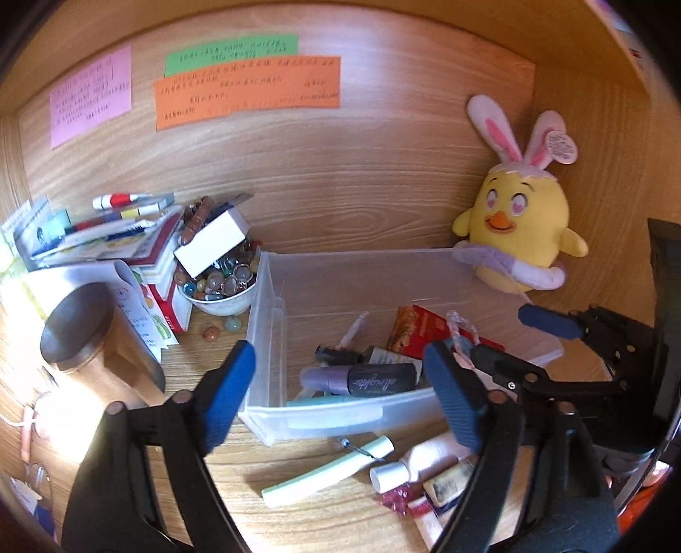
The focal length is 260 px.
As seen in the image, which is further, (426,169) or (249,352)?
(426,169)

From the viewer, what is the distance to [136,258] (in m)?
0.180

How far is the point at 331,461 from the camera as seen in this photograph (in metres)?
0.169

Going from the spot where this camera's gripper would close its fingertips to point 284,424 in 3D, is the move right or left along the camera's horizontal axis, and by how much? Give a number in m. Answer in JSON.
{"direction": "left", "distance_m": 0.035}

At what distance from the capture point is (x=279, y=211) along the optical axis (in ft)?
1.023

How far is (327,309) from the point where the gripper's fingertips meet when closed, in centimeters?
16.9

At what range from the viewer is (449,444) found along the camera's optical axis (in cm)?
16.7

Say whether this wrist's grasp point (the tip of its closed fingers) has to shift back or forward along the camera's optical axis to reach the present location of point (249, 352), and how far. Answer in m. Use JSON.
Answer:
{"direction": "back", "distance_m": 0.030}

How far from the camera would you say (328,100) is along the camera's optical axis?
0.798 ft

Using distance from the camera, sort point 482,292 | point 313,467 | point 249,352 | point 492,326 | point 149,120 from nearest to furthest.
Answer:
point 249,352 < point 313,467 < point 149,120 < point 492,326 < point 482,292

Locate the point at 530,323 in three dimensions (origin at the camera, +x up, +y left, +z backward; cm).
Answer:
(-3.9, -15.1, -16.5)

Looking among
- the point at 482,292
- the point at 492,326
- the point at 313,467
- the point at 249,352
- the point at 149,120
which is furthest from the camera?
the point at 482,292

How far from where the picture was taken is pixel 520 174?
256 millimetres

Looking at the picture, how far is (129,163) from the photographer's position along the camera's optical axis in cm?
21.3

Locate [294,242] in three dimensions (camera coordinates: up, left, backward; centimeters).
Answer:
(4.3, 6.1, -34.1)

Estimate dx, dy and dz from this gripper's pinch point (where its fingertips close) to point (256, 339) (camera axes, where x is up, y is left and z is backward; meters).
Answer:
(-0.010, 0.059, -0.043)

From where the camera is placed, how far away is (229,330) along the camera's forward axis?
0.883 ft

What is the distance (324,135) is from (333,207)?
95mm

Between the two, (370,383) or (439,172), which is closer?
(370,383)

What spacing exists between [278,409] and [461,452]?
6.10 inches

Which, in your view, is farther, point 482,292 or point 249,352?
point 482,292

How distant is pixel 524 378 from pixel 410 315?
14.2cm

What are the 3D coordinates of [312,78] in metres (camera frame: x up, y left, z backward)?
(0.213, 0.030, -0.223)

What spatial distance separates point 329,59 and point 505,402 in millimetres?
318

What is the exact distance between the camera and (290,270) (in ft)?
0.867

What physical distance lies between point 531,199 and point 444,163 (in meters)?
0.134

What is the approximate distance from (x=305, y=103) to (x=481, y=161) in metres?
0.270
